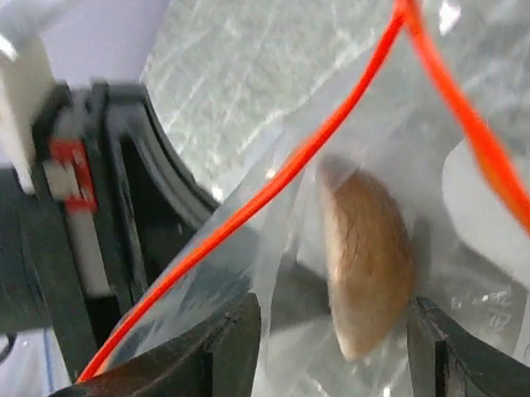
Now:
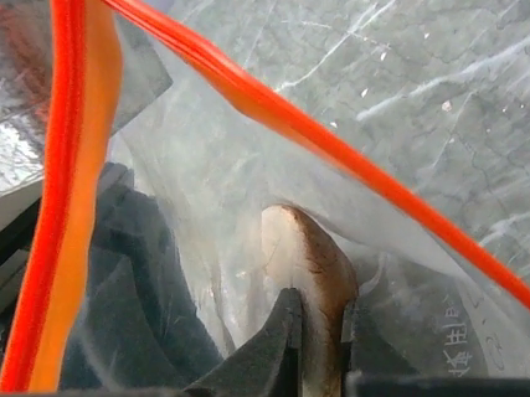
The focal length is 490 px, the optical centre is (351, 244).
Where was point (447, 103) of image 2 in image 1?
[425, 124]
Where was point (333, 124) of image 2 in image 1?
hidden
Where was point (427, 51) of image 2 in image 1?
[405, 81]
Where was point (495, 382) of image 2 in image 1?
on the gripper
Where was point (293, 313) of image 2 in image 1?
on the gripper
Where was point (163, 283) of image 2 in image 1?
moved
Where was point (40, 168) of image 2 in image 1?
moved
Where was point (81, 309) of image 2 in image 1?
moved
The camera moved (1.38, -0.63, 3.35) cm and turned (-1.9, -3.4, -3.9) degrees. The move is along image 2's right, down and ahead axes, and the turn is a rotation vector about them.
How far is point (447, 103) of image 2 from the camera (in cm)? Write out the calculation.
Match in image 1: (425, 124)
Lens distortion: small
Without the rotation = (425, 124) rotated by (1.9, 3.4, 3.9) degrees = (465, 112)
Parallax in x = 465 − 447 = 18 px
Pixels from centre = 465 − 351 = 114 px
Depth = (focal length × move right − pixels from centre × move ahead) / parallax = (490 × 1.38 − 114 × 3.35) / 18 = (676.2 − 381.9) / 18 = 294.3 / 18 = 16.4 cm
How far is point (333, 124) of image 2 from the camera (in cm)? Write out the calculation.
Match in image 1: hidden, so can't triangulate
Depth by eye ≈ 21.4 cm
